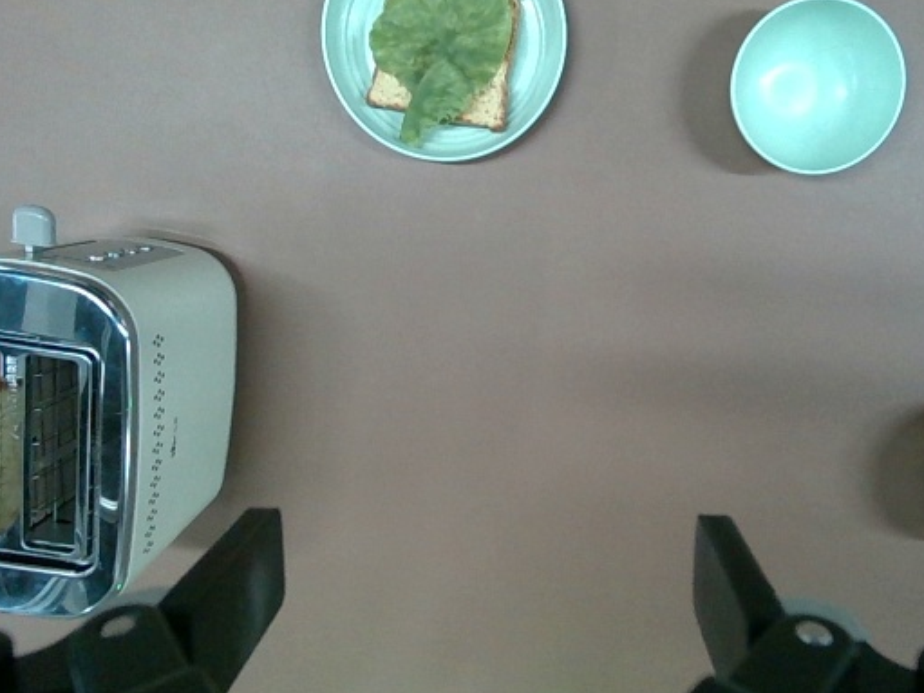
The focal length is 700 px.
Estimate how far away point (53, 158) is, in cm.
61.3
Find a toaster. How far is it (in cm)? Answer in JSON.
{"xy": [107, 339], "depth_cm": 45.4}
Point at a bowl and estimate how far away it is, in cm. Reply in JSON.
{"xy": [820, 67], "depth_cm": 57.8}
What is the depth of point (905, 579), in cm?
66.3
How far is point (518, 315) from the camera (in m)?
0.629
